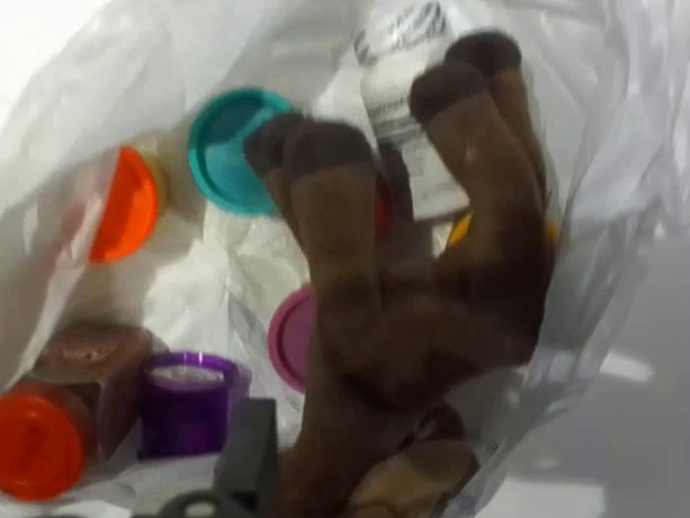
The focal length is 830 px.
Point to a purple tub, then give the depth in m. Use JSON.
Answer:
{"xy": [188, 410], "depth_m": 0.382}

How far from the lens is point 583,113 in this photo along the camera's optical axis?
38.1 cm

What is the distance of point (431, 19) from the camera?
37.0 cm

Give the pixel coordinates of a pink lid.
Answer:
(293, 339)

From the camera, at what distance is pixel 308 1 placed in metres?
0.370

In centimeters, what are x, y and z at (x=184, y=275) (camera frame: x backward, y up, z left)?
(-39.9, -0.8, 7.8)

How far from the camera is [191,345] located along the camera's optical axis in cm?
41.1

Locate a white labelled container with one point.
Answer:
(409,118)

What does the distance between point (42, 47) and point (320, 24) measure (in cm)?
12.9

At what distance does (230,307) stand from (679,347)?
224 millimetres

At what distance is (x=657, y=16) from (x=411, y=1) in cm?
10.4

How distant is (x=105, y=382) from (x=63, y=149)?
96 mm

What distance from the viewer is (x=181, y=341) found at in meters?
0.411

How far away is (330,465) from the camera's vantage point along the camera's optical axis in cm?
26.6

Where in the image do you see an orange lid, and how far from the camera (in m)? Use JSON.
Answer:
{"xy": [128, 206], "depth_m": 0.347}

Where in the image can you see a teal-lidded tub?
(231, 152)

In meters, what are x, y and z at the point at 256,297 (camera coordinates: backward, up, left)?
(-0.400, -0.019, 0.043)

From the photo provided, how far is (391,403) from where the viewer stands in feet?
0.881

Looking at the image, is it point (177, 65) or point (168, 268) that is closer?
point (177, 65)

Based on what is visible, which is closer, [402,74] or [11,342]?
[11,342]

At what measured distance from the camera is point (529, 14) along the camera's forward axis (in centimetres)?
37.5

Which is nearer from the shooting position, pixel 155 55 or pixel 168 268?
pixel 155 55

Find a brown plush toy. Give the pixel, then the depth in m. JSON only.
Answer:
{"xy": [409, 345], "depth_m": 0.268}
